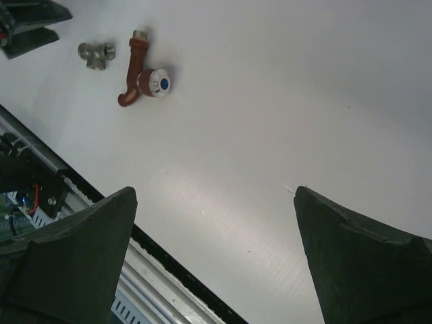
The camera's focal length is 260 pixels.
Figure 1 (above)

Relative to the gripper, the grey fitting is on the left.
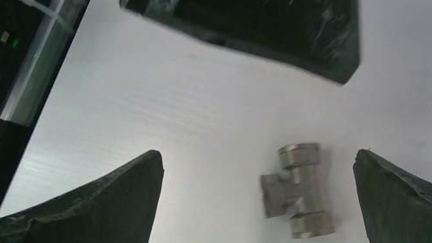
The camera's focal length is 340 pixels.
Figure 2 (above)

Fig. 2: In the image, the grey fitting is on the right.
